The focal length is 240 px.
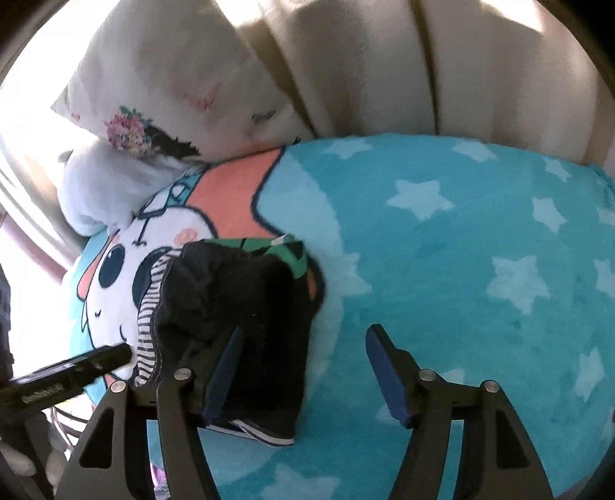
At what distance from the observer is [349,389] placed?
0.133 m

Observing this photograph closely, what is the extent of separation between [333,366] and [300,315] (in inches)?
1.61

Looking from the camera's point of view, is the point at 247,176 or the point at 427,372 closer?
the point at 427,372

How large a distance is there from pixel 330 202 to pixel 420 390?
18.0 cm

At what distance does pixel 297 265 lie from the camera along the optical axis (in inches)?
6.14

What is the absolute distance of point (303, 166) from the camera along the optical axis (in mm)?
250

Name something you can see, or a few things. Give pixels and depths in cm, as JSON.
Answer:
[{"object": "pants", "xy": [246, 308], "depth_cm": 12.8}, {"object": "green patterned cloth", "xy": [296, 254], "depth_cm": 16.2}, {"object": "blanket", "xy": [461, 269], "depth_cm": 14.7}, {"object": "floral pillow", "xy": [185, 77], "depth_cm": 15.6}]

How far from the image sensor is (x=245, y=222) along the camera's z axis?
23.6 centimetres

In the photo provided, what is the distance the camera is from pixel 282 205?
0.757 ft

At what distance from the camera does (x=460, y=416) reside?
58mm

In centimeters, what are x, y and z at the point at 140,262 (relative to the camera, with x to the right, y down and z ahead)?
(-22.9, -0.2, 27.1)

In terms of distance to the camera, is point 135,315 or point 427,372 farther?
point 135,315

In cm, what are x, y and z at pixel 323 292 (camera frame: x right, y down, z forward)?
(1.4, 2.1, 17.3)

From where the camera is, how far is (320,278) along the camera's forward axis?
0.180 metres

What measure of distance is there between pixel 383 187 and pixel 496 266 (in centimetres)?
12.4

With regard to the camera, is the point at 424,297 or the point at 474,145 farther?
the point at 474,145

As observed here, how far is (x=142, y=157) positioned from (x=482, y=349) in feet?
1.547

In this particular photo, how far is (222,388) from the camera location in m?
0.079
